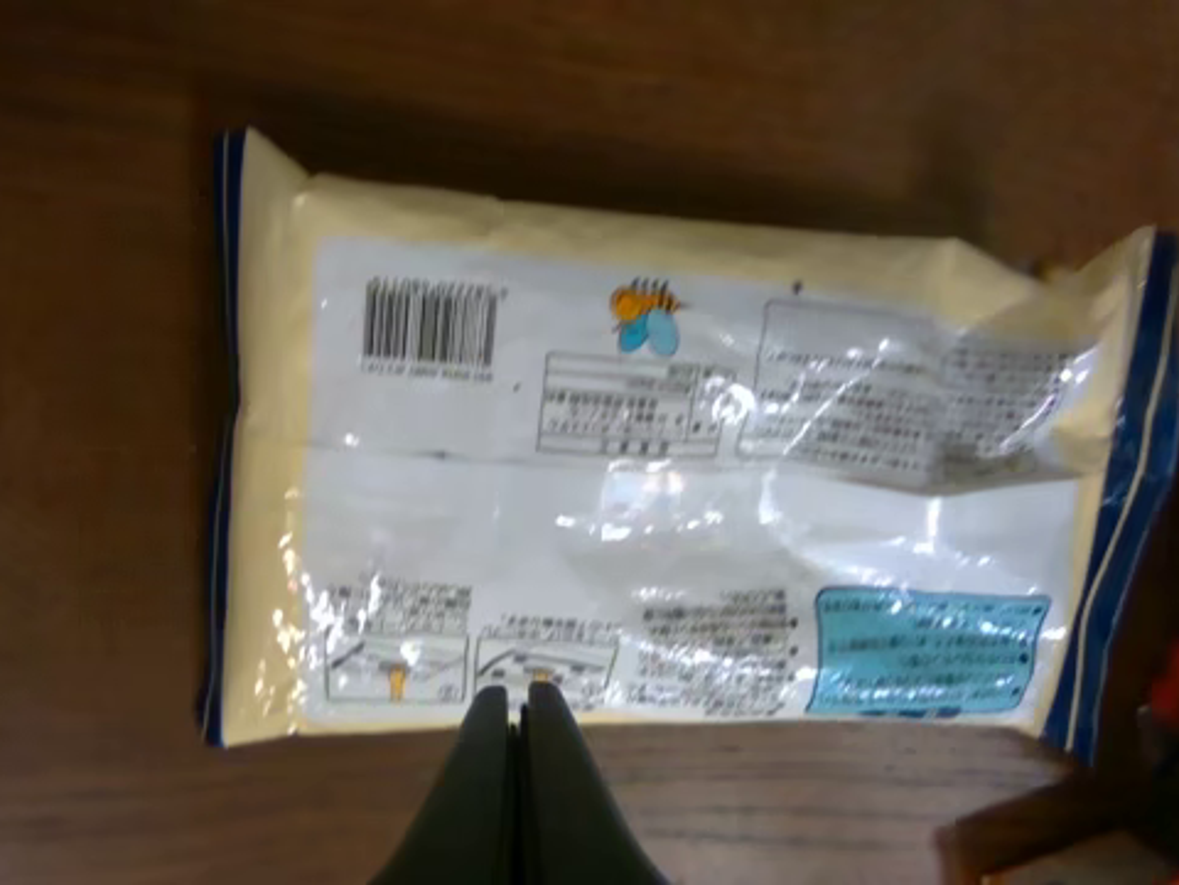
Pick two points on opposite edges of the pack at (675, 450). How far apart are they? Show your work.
Real size: about 21.9 cm
Endpoints: (235, 437), (1170, 466)
Size in pixels = sqrt((1170 - 235)^2 + (466 - 437)^2) = 935 px
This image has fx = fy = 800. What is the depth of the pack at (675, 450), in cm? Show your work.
Distance from the camera = focal length * real size / size in pixels = 800 * 21.9 / 935 = 18.7 cm
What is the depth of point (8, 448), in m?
0.180
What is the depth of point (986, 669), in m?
0.196
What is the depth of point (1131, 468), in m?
0.190
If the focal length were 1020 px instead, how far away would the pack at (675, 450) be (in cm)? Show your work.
Distance from the camera = focal length * real size / size in pixels = 1020 * 21.9 / 935 = 23.9 cm
